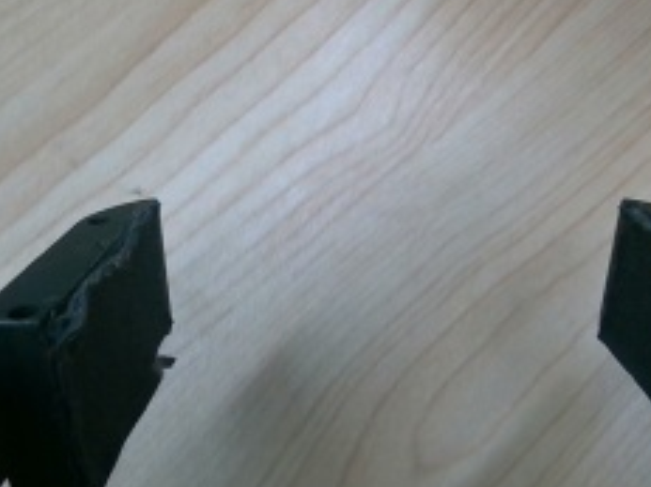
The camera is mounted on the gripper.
**Question:** What's the camera depth reading for pixel (460, 356)?
(A) 0.081 meters (B) 0.115 meters (C) 0.058 meters (D) 0.162 meters
**Answer:** (B) 0.115 meters

**Question:** What's the camera depth reading for pixel (85, 46)?
(A) 0.331 meters (B) 0.159 meters
**Answer:** (B) 0.159 meters

**Question:** What's the camera depth reading for pixel (100, 102)?
(A) 0.215 meters (B) 0.151 meters
**Answer:** (B) 0.151 meters

**Question:** What's the camera depth reading for pixel (7, 249)?
(A) 0.064 meters (B) 0.138 meters
**Answer:** (B) 0.138 meters

**Question:** What's the camera depth reading for pixel (260, 83)?
(A) 0.091 meters (B) 0.146 meters
**Answer:** (B) 0.146 meters

**Question:** What's the camera depth reading for pixel (184, 122)?
(A) 0.145 meters (B) 0.303 meters
**Answer:** (A) 0.145 meters

